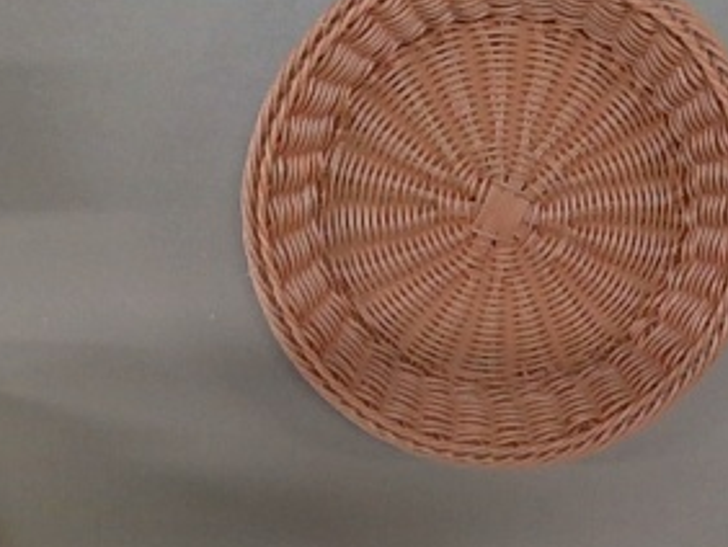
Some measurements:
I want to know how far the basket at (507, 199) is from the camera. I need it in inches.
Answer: About 23.6 in.
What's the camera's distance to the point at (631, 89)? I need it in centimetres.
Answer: About 58.7 cm.
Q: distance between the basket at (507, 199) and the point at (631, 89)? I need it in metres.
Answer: About 0.095 m.
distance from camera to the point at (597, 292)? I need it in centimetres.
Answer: About 60.5 cm.
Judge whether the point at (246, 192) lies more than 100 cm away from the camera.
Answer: Nope.
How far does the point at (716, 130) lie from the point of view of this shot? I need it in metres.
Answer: About 0.562 m.
